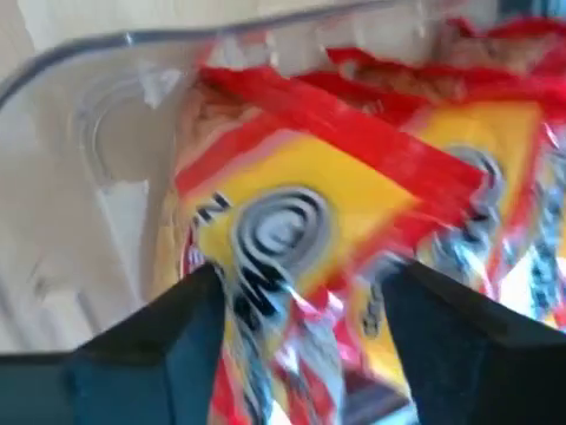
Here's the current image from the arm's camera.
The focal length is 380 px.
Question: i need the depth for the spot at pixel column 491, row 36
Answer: 19.3 cm.

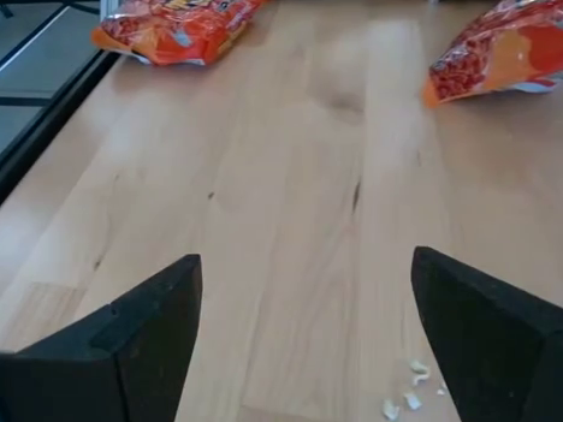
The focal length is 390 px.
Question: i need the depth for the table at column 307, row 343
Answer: 17.7 cm.

